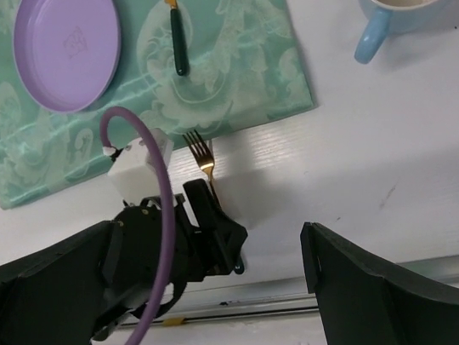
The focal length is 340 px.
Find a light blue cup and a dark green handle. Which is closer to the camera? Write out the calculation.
Light blue cup: pixel (395, 8), depth ≈ 23.9 cm
Dark green handle: pixel (178, 31), depth ≈ 41.2 cm
Compare the depths: 23.9 < 41.2
Closer to the camera: light blue cup
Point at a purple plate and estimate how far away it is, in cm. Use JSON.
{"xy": [66, 37], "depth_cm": 48.6}
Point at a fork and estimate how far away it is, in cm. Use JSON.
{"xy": [202, 154], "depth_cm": 42.6}
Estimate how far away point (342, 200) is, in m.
0.370
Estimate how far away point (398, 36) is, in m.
0.328
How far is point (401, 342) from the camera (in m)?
0.070
